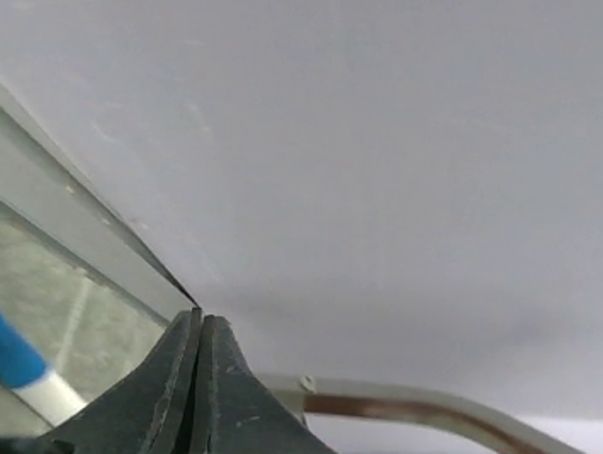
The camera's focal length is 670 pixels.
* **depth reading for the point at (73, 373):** 0.223m
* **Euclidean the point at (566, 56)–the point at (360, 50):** 0.055m
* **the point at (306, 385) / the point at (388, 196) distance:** 0.111m
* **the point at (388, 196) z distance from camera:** 0.282m
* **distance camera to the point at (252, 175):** 0.271m
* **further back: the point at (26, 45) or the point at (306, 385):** the point at (306, 385)
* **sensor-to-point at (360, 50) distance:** 0.192m
